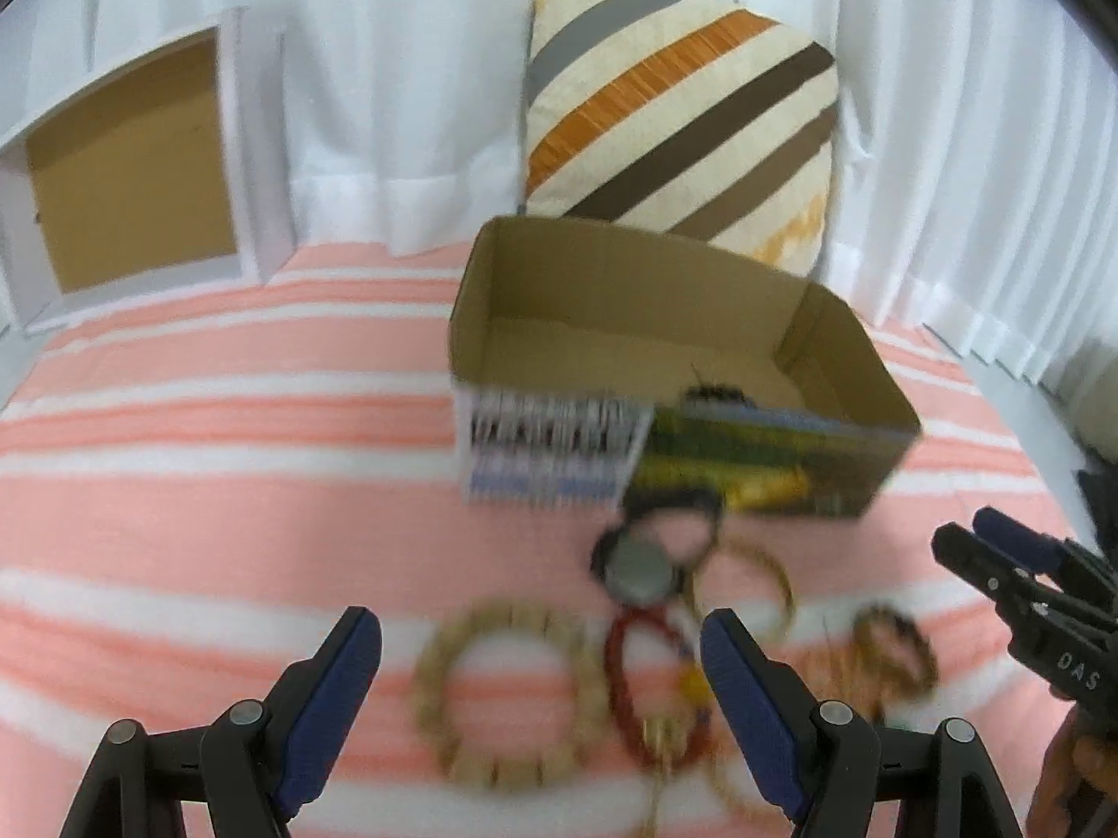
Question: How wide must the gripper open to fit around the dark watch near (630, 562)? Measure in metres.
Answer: Approximately 0.046 metres.

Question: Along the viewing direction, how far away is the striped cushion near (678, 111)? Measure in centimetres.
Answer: Depth: 34.9 centimetres.

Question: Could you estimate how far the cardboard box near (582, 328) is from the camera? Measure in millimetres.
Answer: Depth: 375 millimetres.

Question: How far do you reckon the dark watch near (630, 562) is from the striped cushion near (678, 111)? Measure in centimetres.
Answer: Around 43.3 centimetres, point to point.

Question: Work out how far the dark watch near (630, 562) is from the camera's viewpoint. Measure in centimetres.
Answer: The depth is 23.0 centimetres.

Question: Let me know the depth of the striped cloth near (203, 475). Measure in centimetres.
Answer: Roughly 24.1 centimetres.

